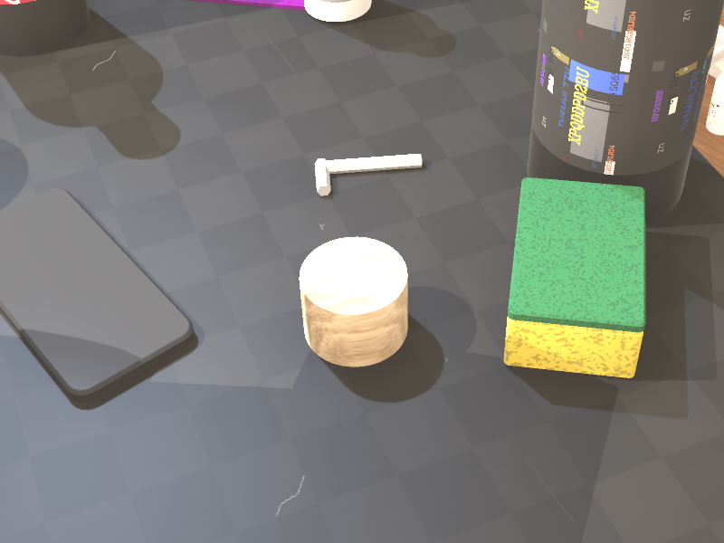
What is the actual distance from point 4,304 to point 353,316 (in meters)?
0.19

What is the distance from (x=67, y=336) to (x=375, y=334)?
156 millimetres

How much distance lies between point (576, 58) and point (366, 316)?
6.44 inches

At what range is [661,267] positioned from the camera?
62.5 cm

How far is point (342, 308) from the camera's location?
0.56m

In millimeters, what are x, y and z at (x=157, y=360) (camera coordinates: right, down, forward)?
(-101, 44, 586)

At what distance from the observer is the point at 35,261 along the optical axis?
63.0 centimetres

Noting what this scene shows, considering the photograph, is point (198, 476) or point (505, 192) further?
point (505, 192)

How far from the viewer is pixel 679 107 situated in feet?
1.95

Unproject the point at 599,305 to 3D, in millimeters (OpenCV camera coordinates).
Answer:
(111, 16, 553)

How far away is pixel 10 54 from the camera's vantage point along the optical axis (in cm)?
77.6

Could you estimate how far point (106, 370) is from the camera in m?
0.58

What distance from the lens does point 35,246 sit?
2.094ft

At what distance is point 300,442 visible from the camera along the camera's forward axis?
552 mm

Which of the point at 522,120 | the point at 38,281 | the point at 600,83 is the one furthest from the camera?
the point at 522,120

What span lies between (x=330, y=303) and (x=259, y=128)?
0.627 ft

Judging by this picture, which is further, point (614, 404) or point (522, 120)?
point (522, 120)
